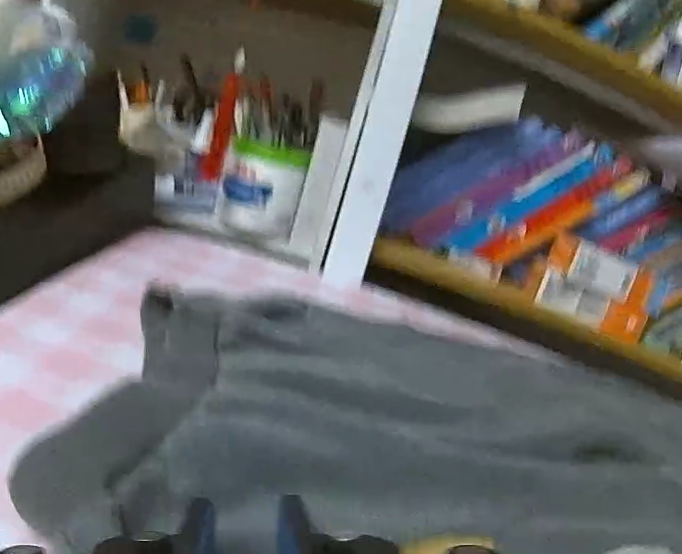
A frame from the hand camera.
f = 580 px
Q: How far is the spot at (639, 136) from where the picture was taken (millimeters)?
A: 641 millimeters
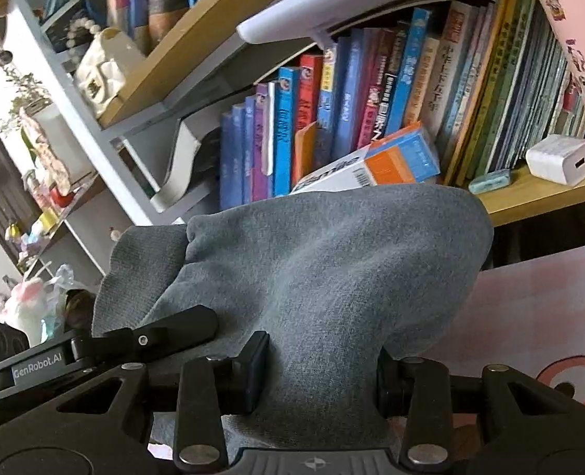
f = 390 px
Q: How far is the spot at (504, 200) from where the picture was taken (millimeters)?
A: 291 millimeters
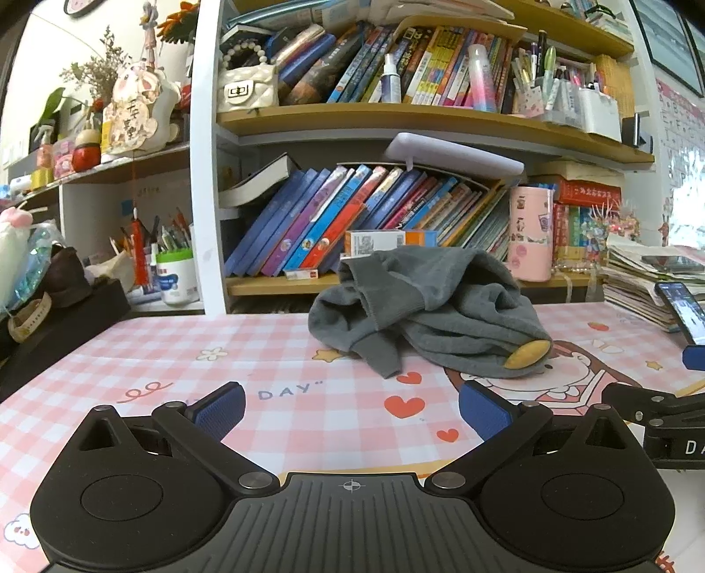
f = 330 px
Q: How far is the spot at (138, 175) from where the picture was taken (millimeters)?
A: 653 millimeters
